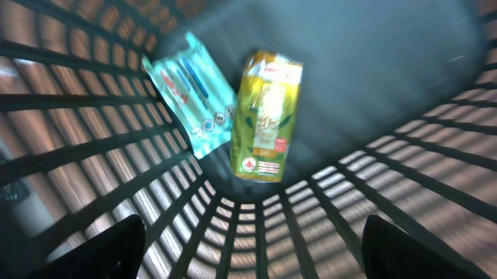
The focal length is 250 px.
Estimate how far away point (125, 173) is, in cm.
18.3
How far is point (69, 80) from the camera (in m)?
0.179
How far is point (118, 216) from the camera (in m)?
0.158
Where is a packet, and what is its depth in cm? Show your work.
Location: (268, 94)
Edges: (255, 179), (274, 54)
Span in pixels = √((274 − 255)² + (179 − 54)²) = 126 px
Actual span ≈ 13.7 cm
Distance from the camera = focal length × actual span / span in pixels = 250 × 13.7 / 126 = 27.2 cm
